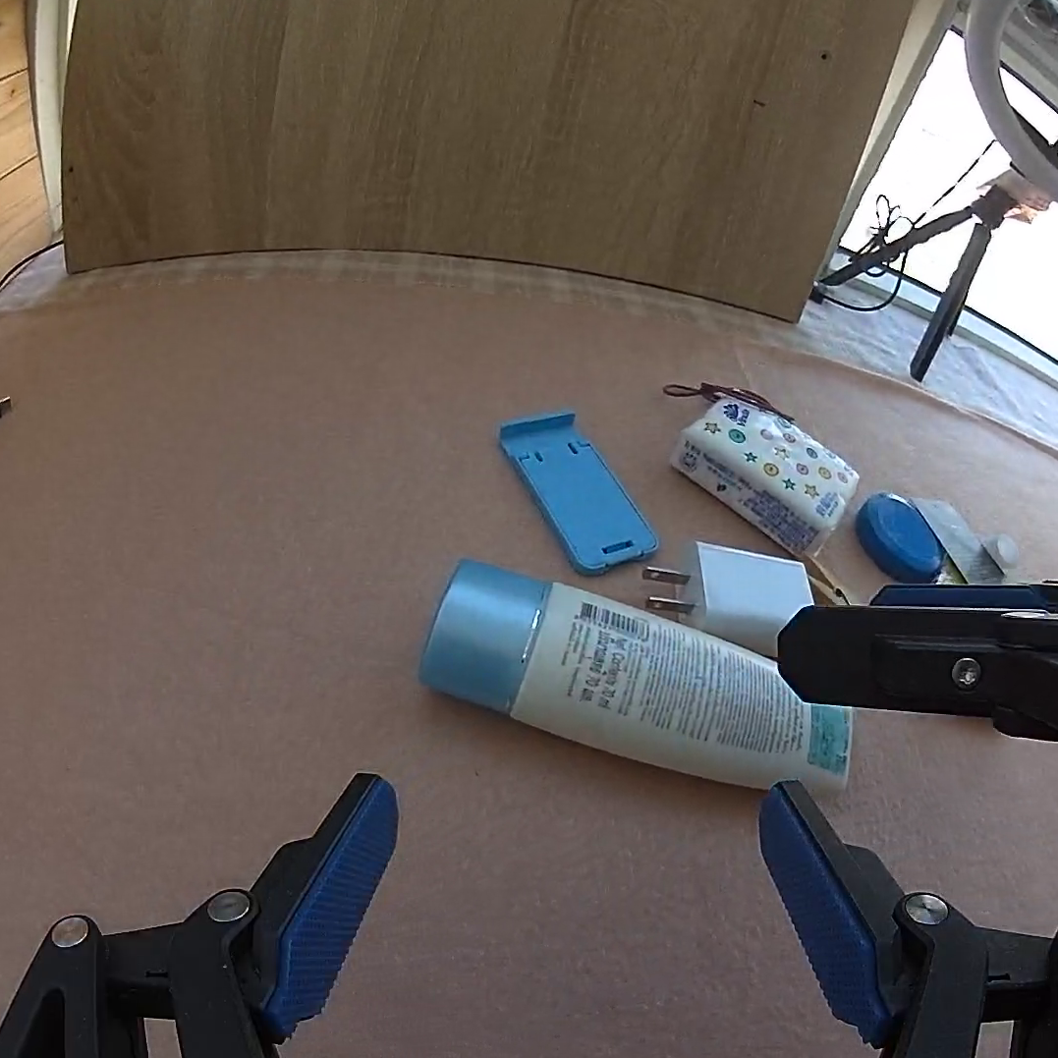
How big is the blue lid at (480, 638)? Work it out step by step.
Physical size ≈ 4.0 cm
Edges: (462, 699), (501, 569)
Size in the image = √((501 − 462)² + (699 − 569)²) = 136 px
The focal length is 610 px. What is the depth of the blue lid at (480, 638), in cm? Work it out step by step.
Depth = focal length × physical size / size in the image = 610 × 4.0 / 136 = 17.9 cm
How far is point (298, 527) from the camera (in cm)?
20.4
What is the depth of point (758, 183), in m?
0.309
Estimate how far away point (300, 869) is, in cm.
7.9
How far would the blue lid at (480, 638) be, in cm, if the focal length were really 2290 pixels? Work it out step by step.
Depth = focal length × physical size / size in the image = 2290 × 4.0 / 136 = 67.4 cm
